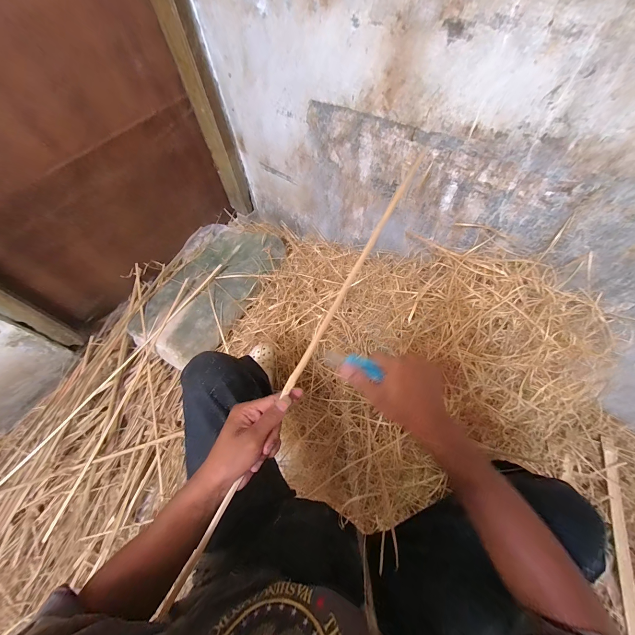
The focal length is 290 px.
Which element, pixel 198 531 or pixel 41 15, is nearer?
pixel 198 531

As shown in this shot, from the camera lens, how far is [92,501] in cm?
80.7

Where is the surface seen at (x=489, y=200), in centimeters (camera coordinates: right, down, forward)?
(37.9, -25.6, 63.1)

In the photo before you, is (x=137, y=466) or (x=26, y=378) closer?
(x=137, y=466)

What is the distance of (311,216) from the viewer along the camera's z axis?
43.00 inches

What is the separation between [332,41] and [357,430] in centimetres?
88.6

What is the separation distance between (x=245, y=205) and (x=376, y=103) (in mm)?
797

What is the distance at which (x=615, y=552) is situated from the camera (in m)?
0.652

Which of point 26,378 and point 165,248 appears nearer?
point 26,378

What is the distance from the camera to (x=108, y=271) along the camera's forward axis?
42.56 inches

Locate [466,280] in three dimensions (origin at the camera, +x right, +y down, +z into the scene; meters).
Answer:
(0.324, -0.079, 0.620)

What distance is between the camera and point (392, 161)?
71.7cm

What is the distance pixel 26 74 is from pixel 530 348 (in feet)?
4.586

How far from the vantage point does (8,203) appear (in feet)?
2.706

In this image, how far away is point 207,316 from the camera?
96.8cm

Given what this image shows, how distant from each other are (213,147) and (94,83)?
36.6 centimetres

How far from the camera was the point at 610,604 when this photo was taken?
62.2cm

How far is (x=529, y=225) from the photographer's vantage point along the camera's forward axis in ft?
2.017

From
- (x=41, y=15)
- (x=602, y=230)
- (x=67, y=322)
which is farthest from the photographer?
(x=67, y=322)

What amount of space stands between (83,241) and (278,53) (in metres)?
0.863

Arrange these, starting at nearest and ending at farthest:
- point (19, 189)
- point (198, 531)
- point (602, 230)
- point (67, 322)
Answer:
point (198, 531), point (602, 230), point (19, 189), point (67, 322)

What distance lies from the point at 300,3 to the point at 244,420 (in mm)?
825

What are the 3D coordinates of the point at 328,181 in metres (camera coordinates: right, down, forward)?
(0.035, -0.432, 0.914)
